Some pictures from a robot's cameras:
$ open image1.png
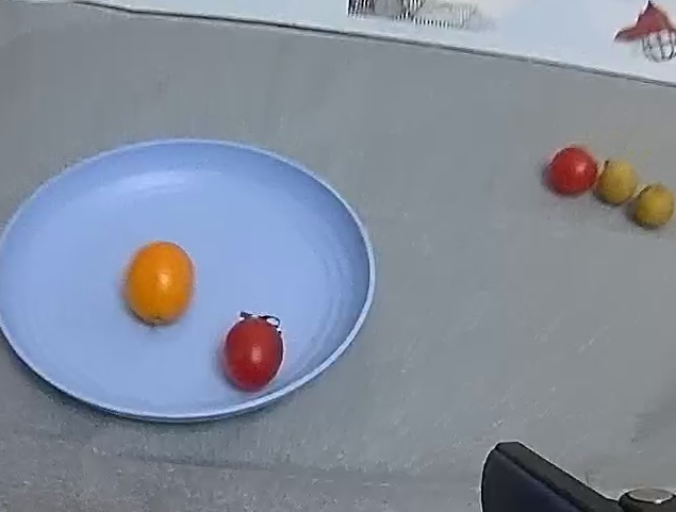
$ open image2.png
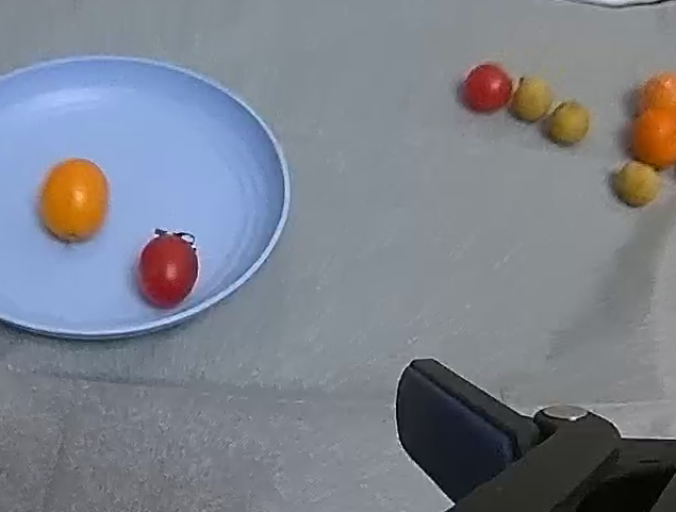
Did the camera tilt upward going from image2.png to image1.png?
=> yes
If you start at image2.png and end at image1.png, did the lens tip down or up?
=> up
